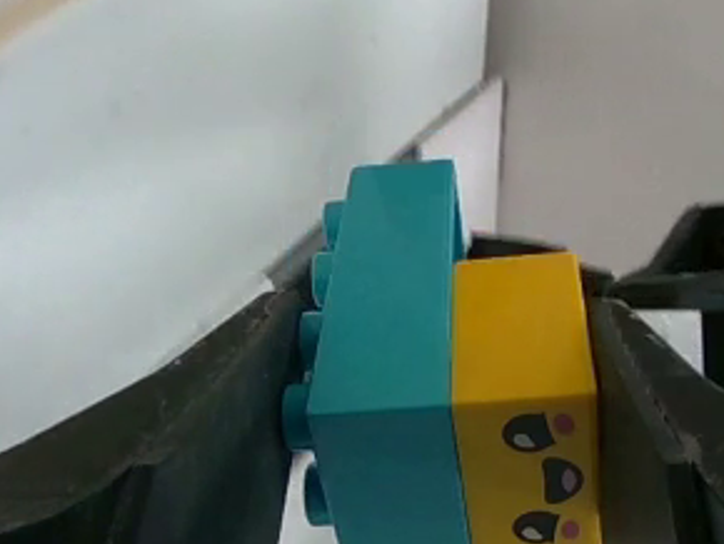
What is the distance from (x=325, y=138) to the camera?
1.707 ft

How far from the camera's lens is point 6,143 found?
310 mm

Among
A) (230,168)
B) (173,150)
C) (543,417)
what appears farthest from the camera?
(230,168)

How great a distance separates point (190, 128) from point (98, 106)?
59 mm

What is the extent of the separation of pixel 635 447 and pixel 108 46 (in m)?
0.286

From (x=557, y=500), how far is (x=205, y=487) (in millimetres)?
52

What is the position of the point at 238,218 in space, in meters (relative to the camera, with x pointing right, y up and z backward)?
(-0.054, 0.025, -0.452)

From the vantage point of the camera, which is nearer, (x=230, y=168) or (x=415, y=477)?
(x=415, y=477)

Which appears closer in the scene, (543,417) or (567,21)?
(543,417)

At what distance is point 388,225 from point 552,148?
0.682m

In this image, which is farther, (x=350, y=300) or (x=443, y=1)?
(x=443, y=1)

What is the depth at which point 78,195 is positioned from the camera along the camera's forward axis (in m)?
0.347

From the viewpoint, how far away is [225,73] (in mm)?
417

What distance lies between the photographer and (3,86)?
0.997 ft

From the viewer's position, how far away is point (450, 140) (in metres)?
0.703

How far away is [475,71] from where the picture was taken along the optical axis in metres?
0.751

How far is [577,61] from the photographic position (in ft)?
2.534

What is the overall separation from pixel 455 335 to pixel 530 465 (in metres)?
0.020

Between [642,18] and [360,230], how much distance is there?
64.3 cm

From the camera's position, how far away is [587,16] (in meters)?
0.752

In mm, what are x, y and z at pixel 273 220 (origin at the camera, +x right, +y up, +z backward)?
(-42, 25, -485)

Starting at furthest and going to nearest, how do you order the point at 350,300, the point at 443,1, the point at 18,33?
the point at 443,1, the point at 18,33, the point at 350,300

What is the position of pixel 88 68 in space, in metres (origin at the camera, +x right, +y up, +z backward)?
(-0.090, 0.068, -0.337)
